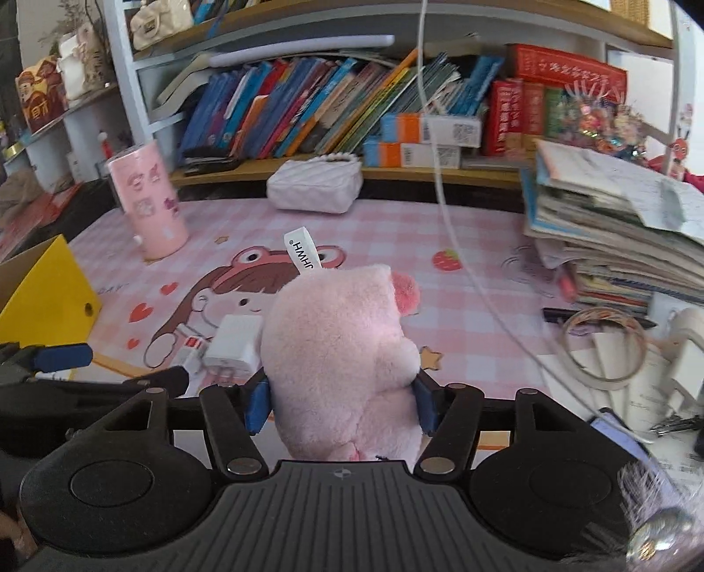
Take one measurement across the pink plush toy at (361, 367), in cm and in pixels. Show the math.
Real span ~ 5.7 cm
Endpoints: (264, 372), (420, 365)
Apparent span = sqrt((420 - 264)**2 + (372 - 365)**2) = 156 px
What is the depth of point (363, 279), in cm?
12.0
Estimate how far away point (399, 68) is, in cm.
40.4
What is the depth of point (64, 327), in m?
0.269
